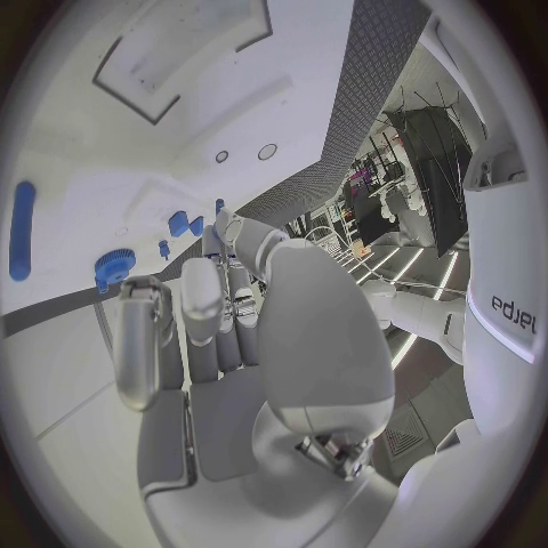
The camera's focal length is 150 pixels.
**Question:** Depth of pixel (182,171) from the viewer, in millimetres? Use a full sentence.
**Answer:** The camera sees pixel (182,171) at a depth of 111 millimetres.

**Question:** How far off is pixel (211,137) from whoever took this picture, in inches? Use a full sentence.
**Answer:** Pixel (211,137) appears at a camera distance of 3.8 inches.

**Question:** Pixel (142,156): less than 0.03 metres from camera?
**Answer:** no

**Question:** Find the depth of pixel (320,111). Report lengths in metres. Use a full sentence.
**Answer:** Along the camera's viewing axis, pixel (320,111) is 0.117 metres out.

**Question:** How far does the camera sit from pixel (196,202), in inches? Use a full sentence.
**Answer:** Seen from the camera, pixel (196,202) lies at a depth of 6.5 inches.

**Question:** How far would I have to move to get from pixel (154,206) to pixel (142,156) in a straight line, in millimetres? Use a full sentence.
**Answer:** The real-world distance between pixel (154,206) and pixel (142,156) is approximately 57 millimetres.

